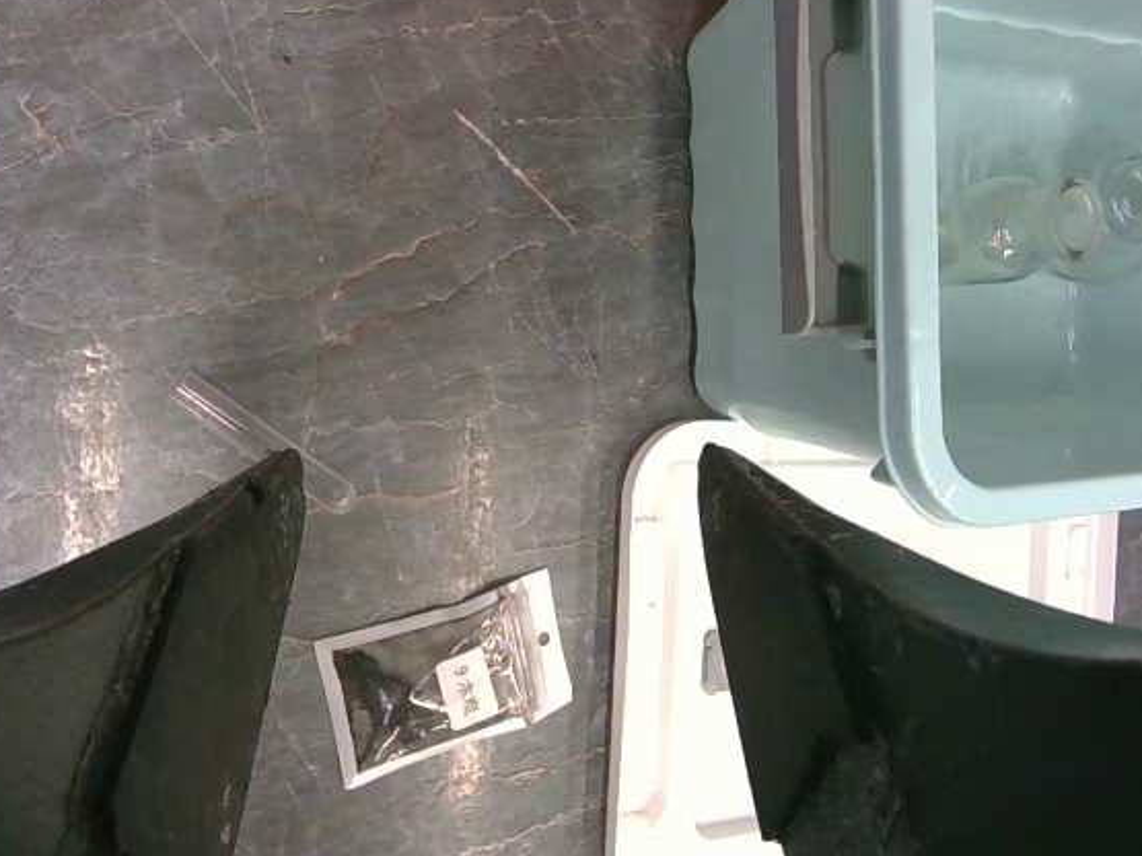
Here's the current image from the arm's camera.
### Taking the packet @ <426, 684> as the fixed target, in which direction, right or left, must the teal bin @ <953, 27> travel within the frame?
left

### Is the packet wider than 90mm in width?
no

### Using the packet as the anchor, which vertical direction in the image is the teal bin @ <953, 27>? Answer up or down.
up

